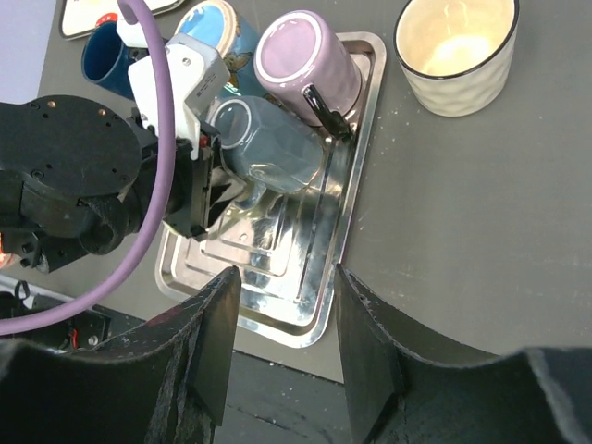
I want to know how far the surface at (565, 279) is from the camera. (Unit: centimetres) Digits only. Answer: 28.9
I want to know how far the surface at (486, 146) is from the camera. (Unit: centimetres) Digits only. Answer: 32.9
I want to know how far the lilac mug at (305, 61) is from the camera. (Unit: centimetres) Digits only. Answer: 33.0
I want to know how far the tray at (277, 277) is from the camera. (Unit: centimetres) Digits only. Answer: 41.3
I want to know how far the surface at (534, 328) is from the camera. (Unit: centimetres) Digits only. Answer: 29.4
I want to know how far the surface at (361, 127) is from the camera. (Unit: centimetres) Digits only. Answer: 38.1
